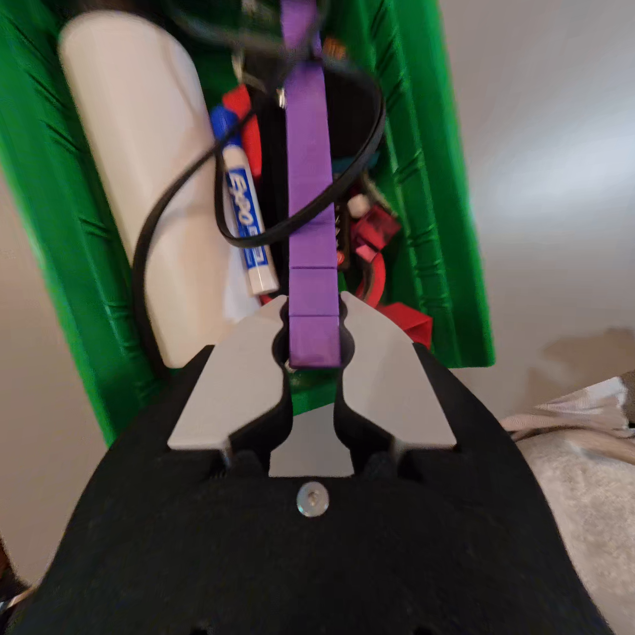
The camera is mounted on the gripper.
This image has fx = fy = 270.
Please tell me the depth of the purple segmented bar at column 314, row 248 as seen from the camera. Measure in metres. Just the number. 0.116
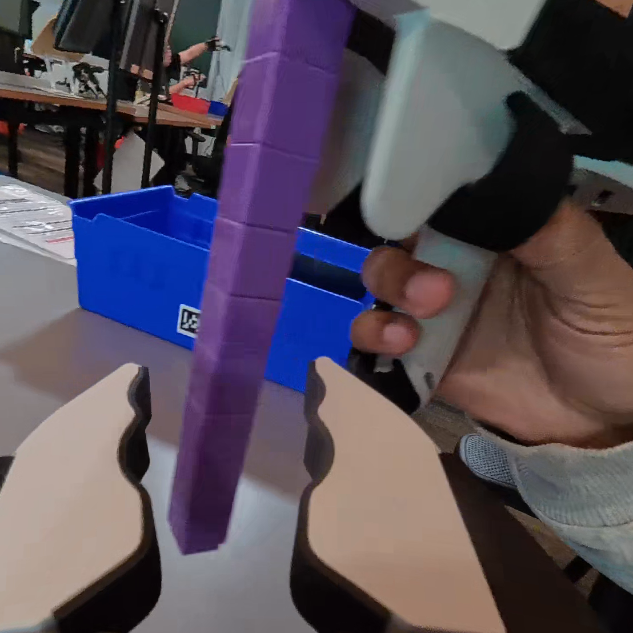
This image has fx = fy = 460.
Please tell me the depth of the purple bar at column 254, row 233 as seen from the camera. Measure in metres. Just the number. 0.133
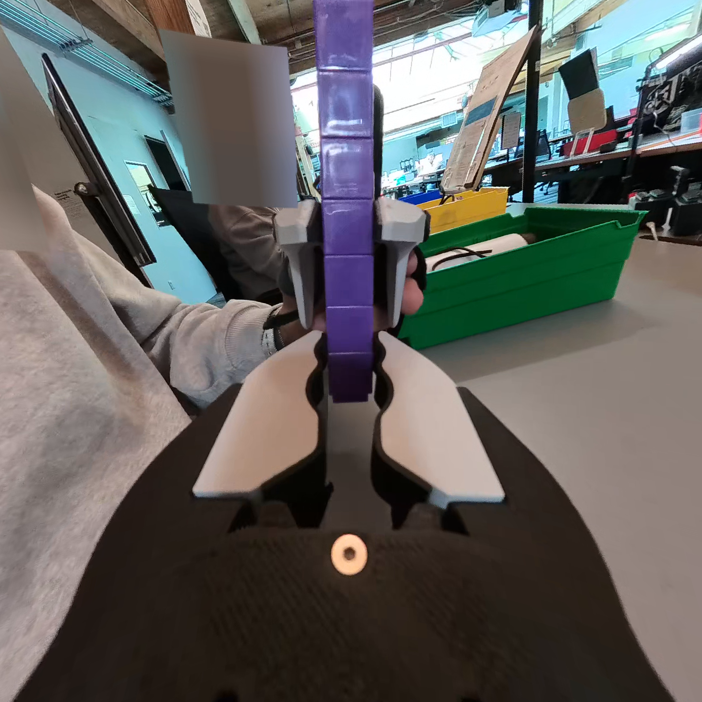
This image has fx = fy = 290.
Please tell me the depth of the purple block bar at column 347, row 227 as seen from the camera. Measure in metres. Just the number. 0.110
